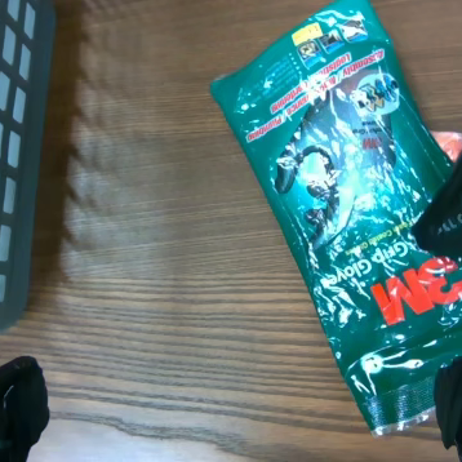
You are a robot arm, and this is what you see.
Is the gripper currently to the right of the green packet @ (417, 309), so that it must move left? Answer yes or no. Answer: no
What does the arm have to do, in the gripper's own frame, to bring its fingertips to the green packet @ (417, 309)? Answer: right by 0.113m, down by 0.096m, forward by 0.155m
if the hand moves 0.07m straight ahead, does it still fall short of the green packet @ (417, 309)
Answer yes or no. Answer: yes
